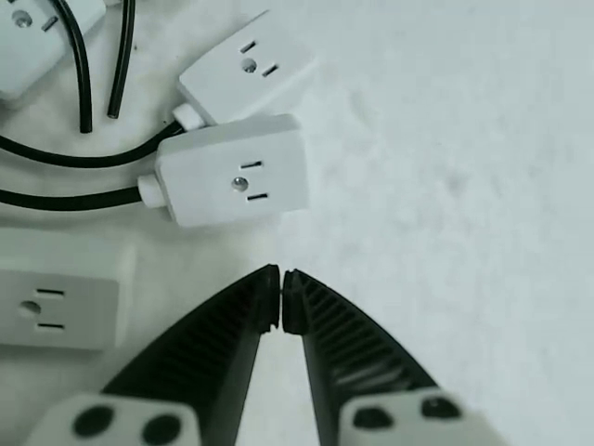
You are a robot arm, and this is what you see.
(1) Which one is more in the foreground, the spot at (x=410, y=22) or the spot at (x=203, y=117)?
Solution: spot at (x=203, y=117)
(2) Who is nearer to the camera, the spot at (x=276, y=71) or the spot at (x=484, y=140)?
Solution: spot at (x=276, y=71)
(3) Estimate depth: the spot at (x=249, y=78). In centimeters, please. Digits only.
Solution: 14.4
